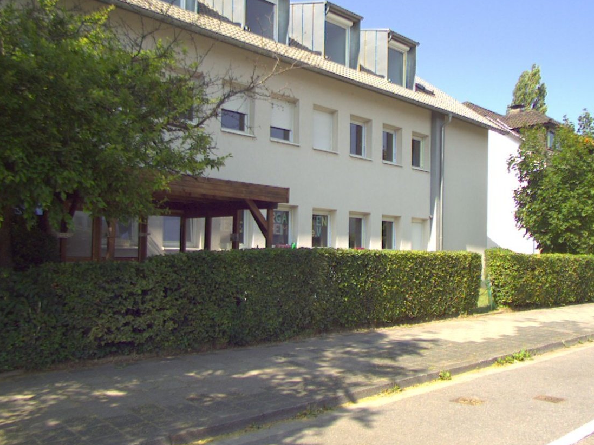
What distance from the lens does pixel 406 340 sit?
884 centimetres

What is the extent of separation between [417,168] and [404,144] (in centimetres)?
104

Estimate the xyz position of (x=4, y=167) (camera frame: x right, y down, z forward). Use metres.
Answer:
(-2.97, -0.53, 5.37)

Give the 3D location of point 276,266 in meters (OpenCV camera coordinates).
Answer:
(-0.34, 0.69, 8.61)

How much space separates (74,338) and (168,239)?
6.73 meters

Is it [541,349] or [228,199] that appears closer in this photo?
[541,349]

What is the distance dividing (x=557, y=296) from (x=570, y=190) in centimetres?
487

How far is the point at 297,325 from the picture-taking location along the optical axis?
906 centimetres

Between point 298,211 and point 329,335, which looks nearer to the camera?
point 329,335

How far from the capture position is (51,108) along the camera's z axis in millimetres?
5464

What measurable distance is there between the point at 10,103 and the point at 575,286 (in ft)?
52.5

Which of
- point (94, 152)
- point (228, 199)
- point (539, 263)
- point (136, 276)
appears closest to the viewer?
point (94, 152)

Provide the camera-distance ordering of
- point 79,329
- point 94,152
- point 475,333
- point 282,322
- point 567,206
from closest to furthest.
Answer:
point 94,152 < point 79,329 < point 282,322 < point 475,333 < point 567,206

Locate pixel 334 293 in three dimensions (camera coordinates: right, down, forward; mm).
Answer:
(676, 1253, 9716)

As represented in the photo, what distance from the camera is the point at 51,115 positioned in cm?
565

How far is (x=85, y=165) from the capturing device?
5705 millimetres

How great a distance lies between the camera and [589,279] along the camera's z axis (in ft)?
55.9

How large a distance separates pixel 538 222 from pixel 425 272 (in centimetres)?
961

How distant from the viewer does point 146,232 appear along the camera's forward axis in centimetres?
1244

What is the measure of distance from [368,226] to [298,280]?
9.34 m

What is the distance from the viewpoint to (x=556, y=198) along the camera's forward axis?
62.4 feet

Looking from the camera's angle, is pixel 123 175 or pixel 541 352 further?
pixel 541 352

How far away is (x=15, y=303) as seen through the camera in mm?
6163
